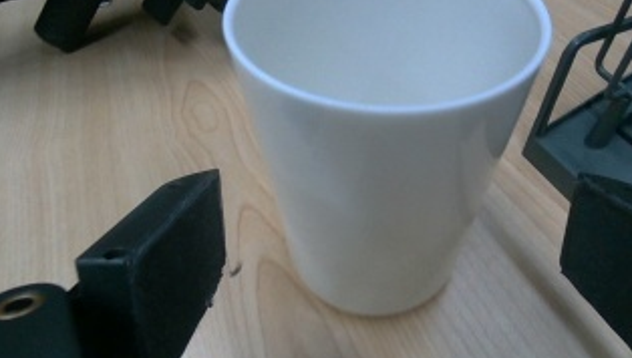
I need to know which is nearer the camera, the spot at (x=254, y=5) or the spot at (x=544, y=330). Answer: the spot at (x=254, y=5)
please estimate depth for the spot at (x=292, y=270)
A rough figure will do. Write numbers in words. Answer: seventeen centimetres
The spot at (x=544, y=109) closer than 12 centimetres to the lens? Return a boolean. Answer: false
